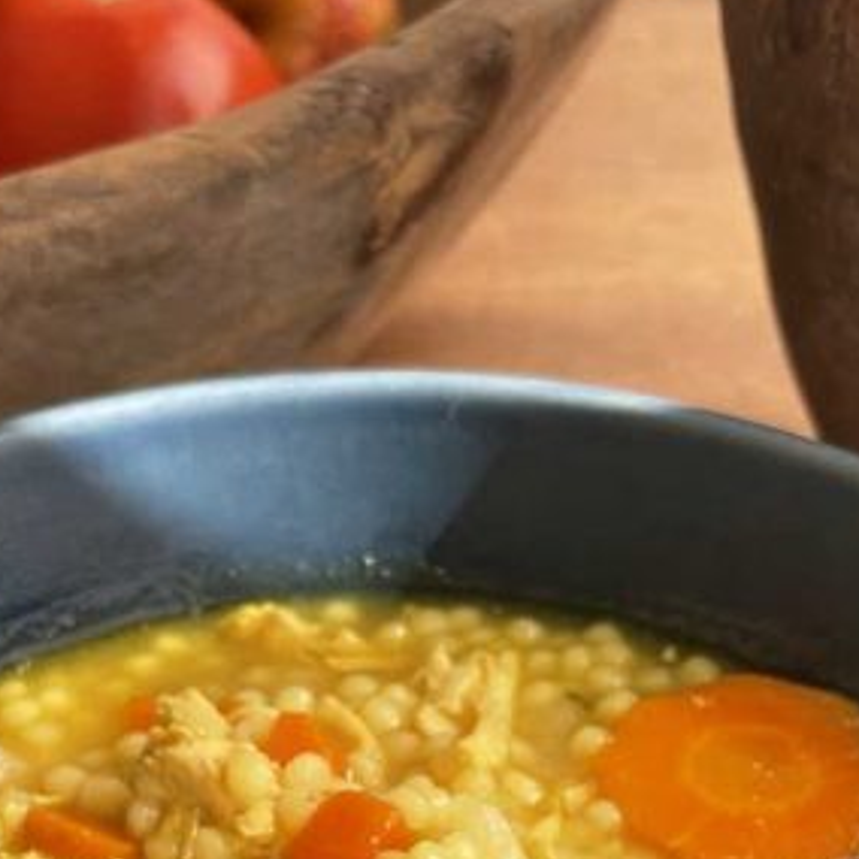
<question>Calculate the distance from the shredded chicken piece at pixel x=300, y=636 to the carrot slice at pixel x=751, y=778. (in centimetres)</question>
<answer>5.2 centimetres</answer>
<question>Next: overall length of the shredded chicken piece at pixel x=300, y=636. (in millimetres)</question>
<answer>16 millimetres</answer>
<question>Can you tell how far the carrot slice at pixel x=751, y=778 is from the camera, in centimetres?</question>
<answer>33.7 centimetres</answer>
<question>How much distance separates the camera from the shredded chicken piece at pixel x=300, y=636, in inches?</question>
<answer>14.1 inches</answer>
